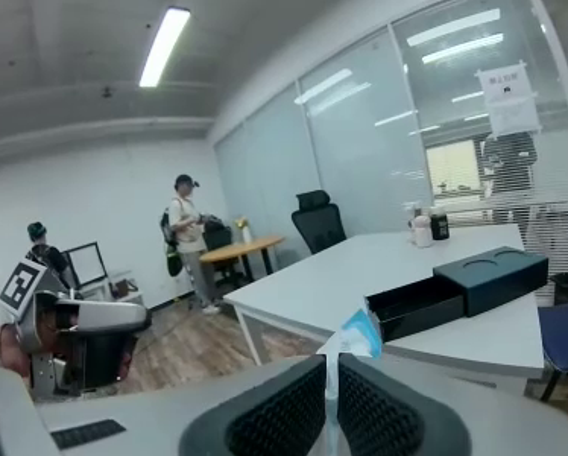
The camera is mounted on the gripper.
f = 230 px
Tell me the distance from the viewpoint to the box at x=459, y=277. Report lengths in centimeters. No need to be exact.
38 cm
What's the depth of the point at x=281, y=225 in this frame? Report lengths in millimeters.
2923 mm
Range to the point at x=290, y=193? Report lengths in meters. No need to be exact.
2.67 m
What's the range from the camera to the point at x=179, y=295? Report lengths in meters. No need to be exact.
3.46 m
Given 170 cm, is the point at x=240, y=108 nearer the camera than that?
no
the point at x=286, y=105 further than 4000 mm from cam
no
